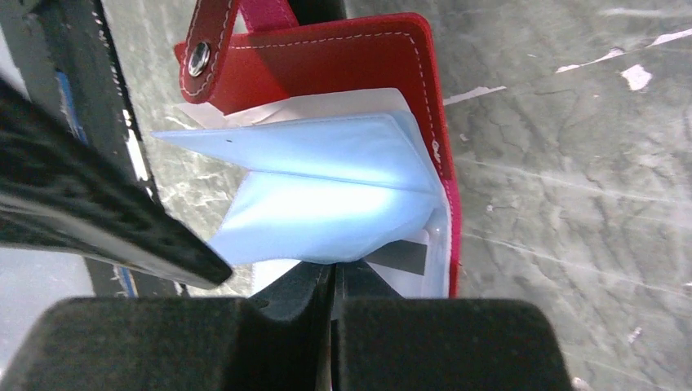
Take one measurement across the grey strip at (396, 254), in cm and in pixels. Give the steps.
Actual span ≈ 1.2 cm
Edges: (394, 268), (400, 240)
Span in pixels = √((400 - 394)² + (268 - 240)²) = 29 px
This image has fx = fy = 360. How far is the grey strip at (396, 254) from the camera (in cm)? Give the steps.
Depth = focal length × actual span / span in pixels = 360 × 1.2 / 29 = 14.9 cm
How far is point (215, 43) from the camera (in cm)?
9.1
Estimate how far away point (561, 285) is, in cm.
12.9
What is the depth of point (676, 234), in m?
0.110
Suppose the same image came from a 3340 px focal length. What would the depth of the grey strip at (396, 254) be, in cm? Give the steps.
Depth = focal length × actual span / span in pixels = 3340 × 1.2 / 29 = 138.2 cm
